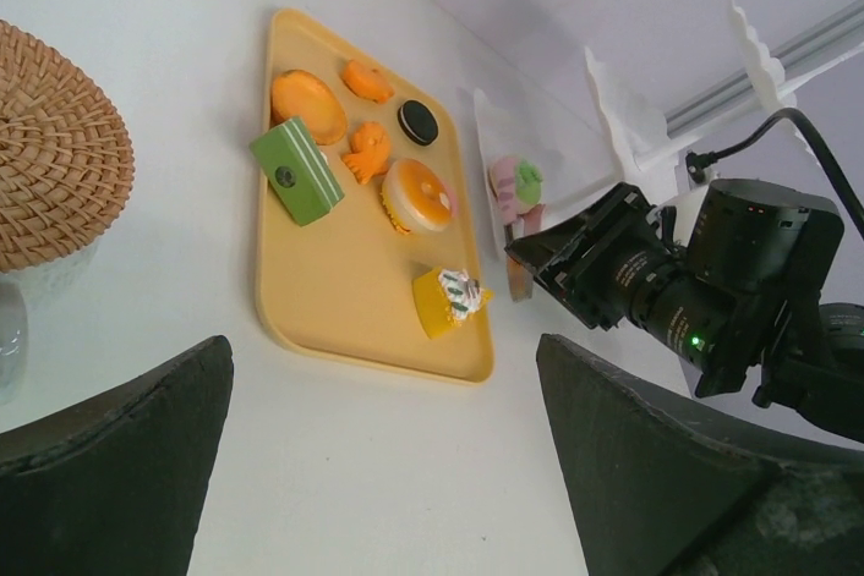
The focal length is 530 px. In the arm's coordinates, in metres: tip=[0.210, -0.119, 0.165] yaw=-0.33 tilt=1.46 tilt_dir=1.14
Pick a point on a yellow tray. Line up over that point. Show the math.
Yellow tray: pixel (339, 264)
Where the gripper would land: (164, 451)
Gap right in the picture ~ 0.094 m
Gap up in the picture ~ 0.148 m
Picture right, in the arm's axes = (cos(yaw), sin(yaw)) = (cos(-0.33), sin(-0.33)) = (0.946, -0.324)
Picture up, in the arm's axes = (-sin(yaw), cos(yaw)) = (0.324, 0.946)
Move = gap right * picture right + gap up * picture up = 0.094 * (0.946, -0.324) + 0.148 * (0.324, 0.946) = (0.137, 0.110) m
Target = tip + move = (0.210, -0.119) + (0.137, 0.110) = (0.347, -0.009) m
Distance to move = sqrt(0.137**2 + 0.110**2) = 0.176 m
Lined up already (within 0.02 m)? 0.176 >= 0.02, so no
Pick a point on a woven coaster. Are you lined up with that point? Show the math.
Woven coaster: pixel (0, 147)
Where the gripper would land: (164, 451)
Gap right in the picture ~ -0.105 m
Gap up in the picture ~ 0.065 m
Picture right, in the arm's axes = (cos(yaw), sin(yaw)) = (cos(-0.33), sin(-0.33)) = (0.946, -0.324)
Picture up, in the arm's axes = (-sin(yaw), cos(yaw)) = (0.324, 0.946)
Move = gap right * picture right + gap up * picture up = -0.105 * (0.946, -0.324) + 0.065 * (0.324, 0.946) = (-0.078, 0.096) m
Target = tip + move = (0.210, -0.119) + (-0.078, 0.096) = (0.132, -0.023) m
Distance to move = sqrt((-0.078)**2 + 0.096**2) = 0.124 m
Lined up (within 0.02 m)? 0.124 >= 0.02, so no
